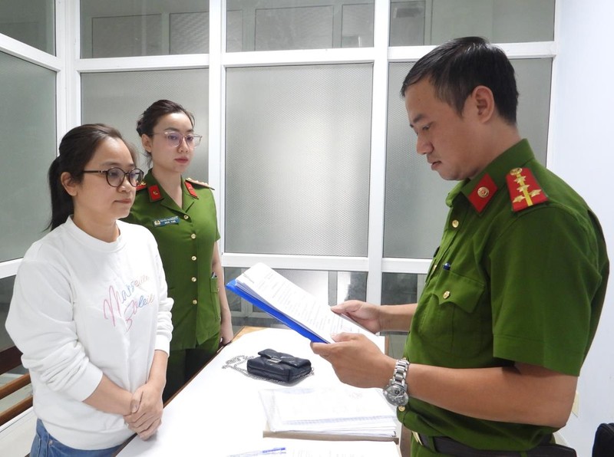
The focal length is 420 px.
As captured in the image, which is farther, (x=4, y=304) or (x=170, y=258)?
(x=4, y=304)

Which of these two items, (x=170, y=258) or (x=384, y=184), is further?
(x=384, y=184)

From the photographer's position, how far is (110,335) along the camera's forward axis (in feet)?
3.85

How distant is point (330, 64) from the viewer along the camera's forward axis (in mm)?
2785

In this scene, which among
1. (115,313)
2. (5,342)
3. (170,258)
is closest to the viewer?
(115,313)

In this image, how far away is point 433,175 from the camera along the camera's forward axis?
2.76 metres

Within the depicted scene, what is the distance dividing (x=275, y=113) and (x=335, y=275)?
119 cm

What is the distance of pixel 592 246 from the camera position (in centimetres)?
68

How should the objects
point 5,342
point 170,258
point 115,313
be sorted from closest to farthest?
1. point 115,313
2. point 170,258
3. point 5,342

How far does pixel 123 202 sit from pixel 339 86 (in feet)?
6.21

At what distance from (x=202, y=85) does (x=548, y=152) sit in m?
2.32

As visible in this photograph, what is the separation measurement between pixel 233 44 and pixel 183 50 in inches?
14.1

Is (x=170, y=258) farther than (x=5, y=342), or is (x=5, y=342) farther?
(x=5, y=342)

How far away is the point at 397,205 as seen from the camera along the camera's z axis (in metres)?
2.82

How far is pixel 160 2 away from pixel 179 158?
1652mm

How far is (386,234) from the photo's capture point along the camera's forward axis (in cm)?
284

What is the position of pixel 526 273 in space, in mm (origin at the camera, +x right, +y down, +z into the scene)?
(344, 71, 663)

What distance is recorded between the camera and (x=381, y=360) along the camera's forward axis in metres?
0.82

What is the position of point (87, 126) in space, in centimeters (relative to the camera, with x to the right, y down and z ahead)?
(-69, -32, 133)

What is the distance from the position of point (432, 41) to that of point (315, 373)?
7.30 feet

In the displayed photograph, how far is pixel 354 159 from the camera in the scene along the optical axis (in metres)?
2.83

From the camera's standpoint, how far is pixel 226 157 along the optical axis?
294 cm

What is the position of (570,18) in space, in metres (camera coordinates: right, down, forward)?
(1.50, -1.20, 2.40)
